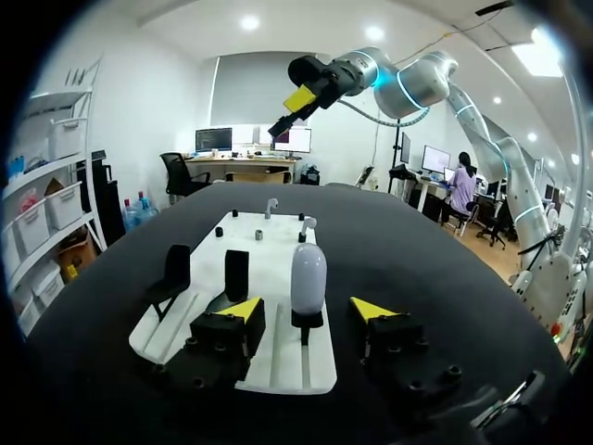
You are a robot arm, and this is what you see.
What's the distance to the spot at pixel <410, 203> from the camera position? around 2.45 meters
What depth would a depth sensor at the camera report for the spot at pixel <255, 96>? around 2.34 meters
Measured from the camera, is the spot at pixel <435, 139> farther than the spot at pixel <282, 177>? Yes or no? yes
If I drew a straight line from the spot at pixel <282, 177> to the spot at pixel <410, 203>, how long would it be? around 1.95 meters
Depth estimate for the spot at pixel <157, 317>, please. around 0.11 meters
